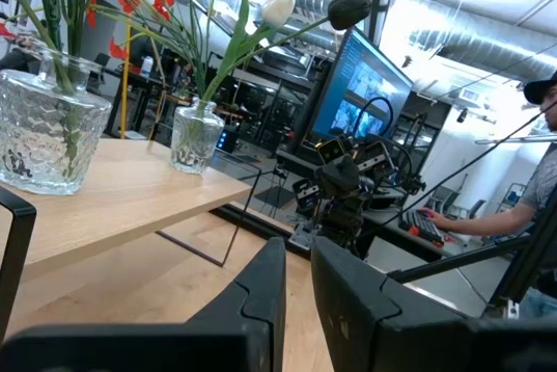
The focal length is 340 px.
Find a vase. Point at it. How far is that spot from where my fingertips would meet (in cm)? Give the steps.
Where the fingertips would meet: pixel (295, 247), depth ≈ 11.0 cm
Vase: pixel (52, 116), depth ≈ 24.1 cm
Forward = object depth − fingertip depth = 24.1 − 11.0 = 13.1 cm
Right of the fingertips ≈ -16.3 cm
Down from the fingertips ≈ -7.1 cm
Total distance = √(forward² + right² + down²) = √(13.1² + (-16.3)² + (-7.1)²) = 22.1 cm
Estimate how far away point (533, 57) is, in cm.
360.1
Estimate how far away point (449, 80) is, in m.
4.264
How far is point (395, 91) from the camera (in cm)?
164.3
